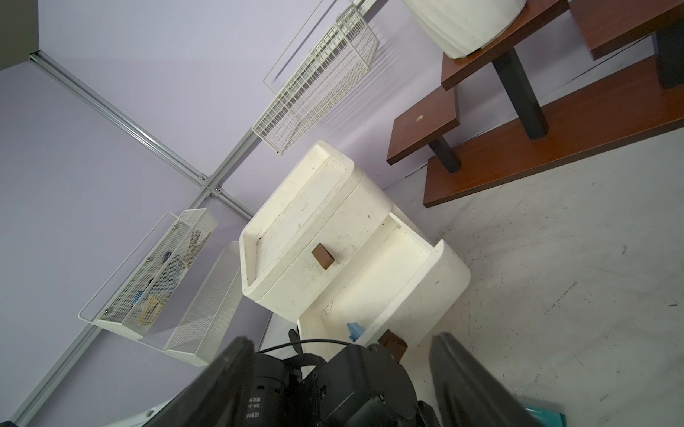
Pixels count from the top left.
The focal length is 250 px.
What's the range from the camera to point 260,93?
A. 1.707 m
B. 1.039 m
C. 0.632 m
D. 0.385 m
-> C
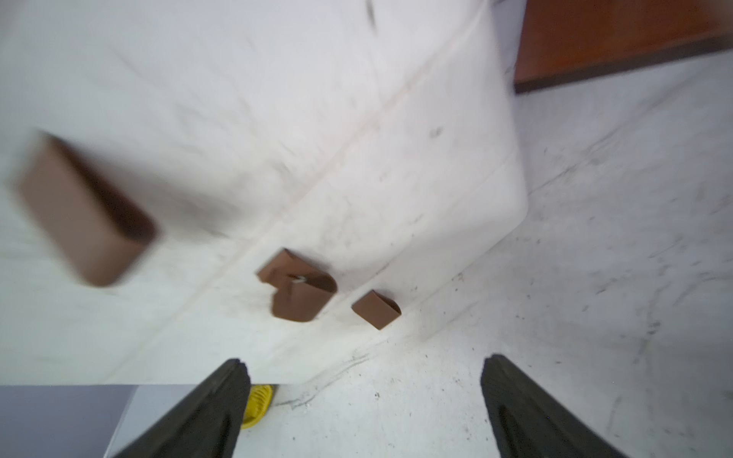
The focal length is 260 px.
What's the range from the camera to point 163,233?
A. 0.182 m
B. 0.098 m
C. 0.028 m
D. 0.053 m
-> B
